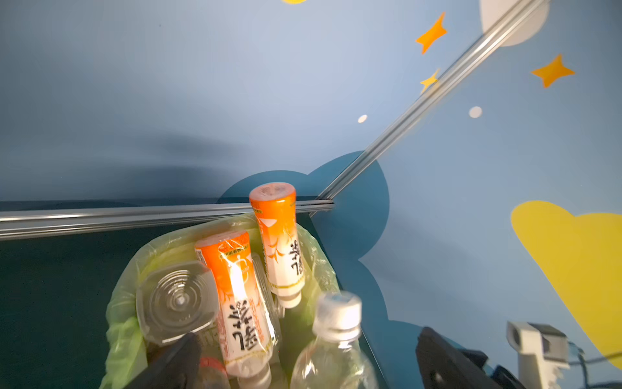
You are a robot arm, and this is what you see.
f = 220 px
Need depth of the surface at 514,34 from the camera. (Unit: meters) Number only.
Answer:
0.477
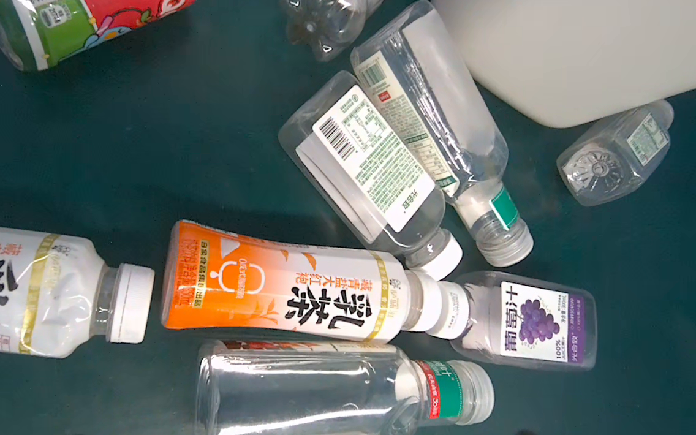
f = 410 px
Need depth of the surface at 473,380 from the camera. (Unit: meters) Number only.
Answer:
0.302
